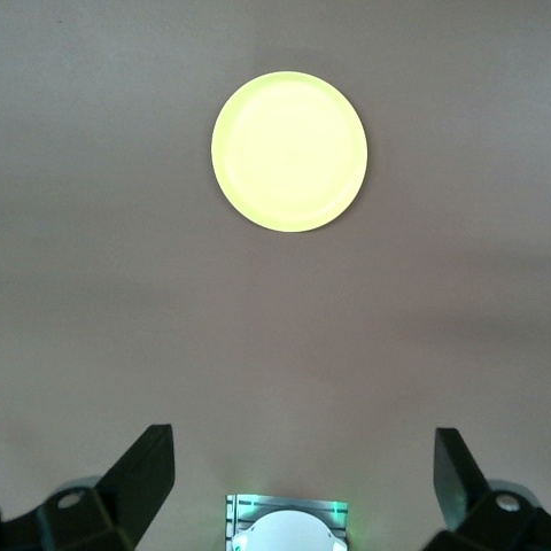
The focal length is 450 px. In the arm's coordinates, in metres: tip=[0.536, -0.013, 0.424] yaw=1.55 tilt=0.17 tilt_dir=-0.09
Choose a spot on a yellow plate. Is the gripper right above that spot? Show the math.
Yellow plate: at (290, 154)
Going straight down, the gripper lands at: (329, 230)
Offset right in the picture ≈ -0.046 m
Offset up in the picture ≈ 0.096 m
Picture right, in the arm's axes = (cos(yaw), sin(yaw)) = (cos(1.55), sin(1.55)) = (0.021, 1.000)
Picture up, in the arm's axes = (-sin(yaw), cos(yaw)) = (-1.000, 0.021)
Move = offset right × picture right + offset up × picture up = -0.046 × (0.021, 1.000) + 0.096 × (-1.000, 0.021) = (-0.097, -0.044) m
Target = tip + move = (0.536, -0.013) + (-0.097, -0.044) = (0.439, -0.057) m
Distance to move = √((-0.097)² + (-0.044)²) = 0.107 m
Lined up (within 0.02 m)? 0.107 ≥ 0.02, so no
